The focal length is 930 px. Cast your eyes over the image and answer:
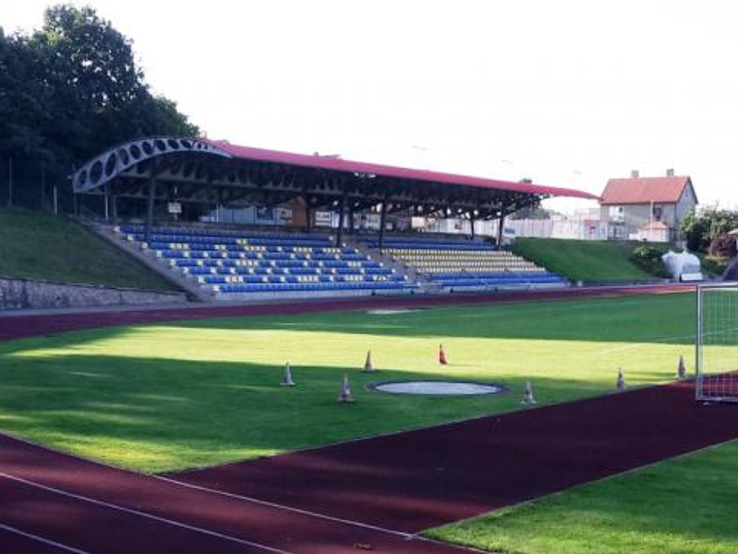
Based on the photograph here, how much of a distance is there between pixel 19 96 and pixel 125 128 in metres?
7.66

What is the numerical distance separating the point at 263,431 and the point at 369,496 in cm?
419

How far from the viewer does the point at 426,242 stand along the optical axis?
240ft

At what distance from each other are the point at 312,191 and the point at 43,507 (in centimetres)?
5229

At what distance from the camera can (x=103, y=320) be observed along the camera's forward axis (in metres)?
36.5

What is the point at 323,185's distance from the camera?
206 ft

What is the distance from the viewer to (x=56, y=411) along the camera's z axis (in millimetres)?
16019

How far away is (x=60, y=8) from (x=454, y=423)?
59901mm

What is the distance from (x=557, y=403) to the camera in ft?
55.6

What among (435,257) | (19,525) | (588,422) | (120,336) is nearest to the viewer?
(19,525)

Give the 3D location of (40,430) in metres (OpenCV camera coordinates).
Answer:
(-5.01, 2.34, 14.33)

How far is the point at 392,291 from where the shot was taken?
2276 inches

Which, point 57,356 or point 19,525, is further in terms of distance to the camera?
point 57,356

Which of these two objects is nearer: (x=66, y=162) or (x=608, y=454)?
(x=608, y=454)

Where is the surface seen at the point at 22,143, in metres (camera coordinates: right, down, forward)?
(-20.80, -7.98, 56.48)

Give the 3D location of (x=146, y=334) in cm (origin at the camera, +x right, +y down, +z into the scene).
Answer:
(-738, 192, 3113)

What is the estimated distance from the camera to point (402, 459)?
12359 millimetres

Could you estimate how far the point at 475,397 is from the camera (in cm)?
1768

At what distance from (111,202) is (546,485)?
158 ft

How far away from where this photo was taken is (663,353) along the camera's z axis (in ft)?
85.4

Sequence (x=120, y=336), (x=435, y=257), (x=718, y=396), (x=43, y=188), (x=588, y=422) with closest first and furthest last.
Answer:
(x=588, y=422) < (x=718, y=396) < (x=120, y=336) < (x=43, y=188) < (x=435, y=257)

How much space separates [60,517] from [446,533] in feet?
13.0

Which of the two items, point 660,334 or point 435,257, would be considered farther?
point 435,257
